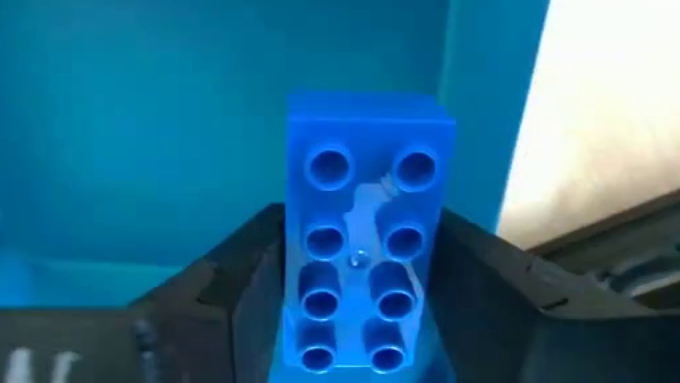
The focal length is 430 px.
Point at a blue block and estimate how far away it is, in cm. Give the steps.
Position in the image: (367, 140)
Edges: (286, 231), (434, 234)
Size in the image = √((434 - 286)² + (234 - 231)²) = 148 px
Actual size ≈ 3.0 cm
Depth = focal length · actual size / size in the image = 430 · 3.0 / 148 = 8.7 cm
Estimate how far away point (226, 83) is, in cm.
19.4
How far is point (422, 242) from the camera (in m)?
0.085
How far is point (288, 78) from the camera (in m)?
0.189
